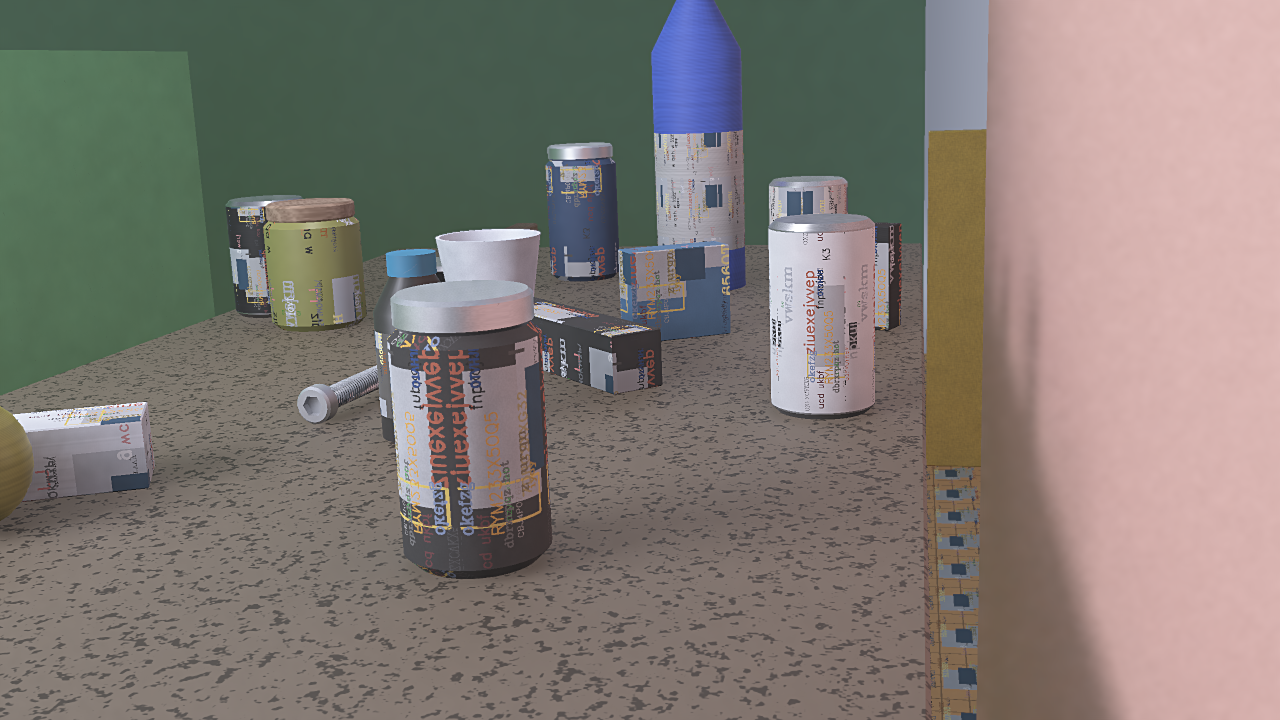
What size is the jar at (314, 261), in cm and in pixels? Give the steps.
Actual size ≈ 11.6 cm
Endpoints: (309, 199), (320, 330)
Apparent size = √((320 − 309)² + (330 − 199)²) = 131 px
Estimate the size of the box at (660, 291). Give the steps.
Actual size ≈ 9.2 cm
Endpoints: (620, 293), (729, 289)
Apparent size = √((729 − 620)² + (293 − 289)²) = 109 px
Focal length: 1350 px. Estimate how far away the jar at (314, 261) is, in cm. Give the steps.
Depth = focal length × actual size ÷ apparent size = 1350 × 11.6 ÷ 131 = 119.5 cm
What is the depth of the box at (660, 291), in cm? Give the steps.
Depth = focal length × actual size ÷ apparent size = 1350 × 9.2 ÷ 109 = 113.9 cm
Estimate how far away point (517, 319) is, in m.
0.58
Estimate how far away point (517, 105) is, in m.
4.18
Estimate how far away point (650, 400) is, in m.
0.90
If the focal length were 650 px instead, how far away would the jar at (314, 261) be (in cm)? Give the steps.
Depth = focal length × actual size ÷ apparent size = 650 × 11.6 ÷ 131 = 57.6 cm
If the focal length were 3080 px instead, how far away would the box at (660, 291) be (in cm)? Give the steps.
Depth = focal length × actual size ÷ apparent size = 3080 × 9.2 ÷ 109 = 260.0 cm
